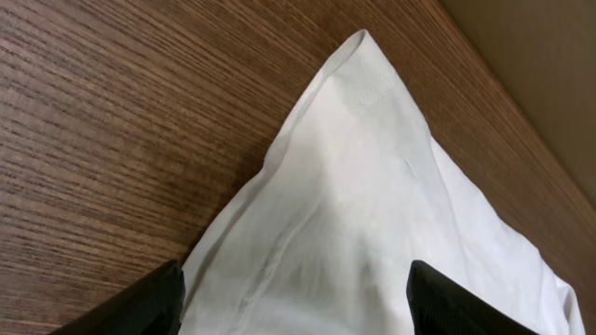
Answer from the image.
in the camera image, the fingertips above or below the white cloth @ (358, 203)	below
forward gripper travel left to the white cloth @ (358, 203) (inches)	2.2
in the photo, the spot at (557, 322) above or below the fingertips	below
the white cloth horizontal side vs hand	right
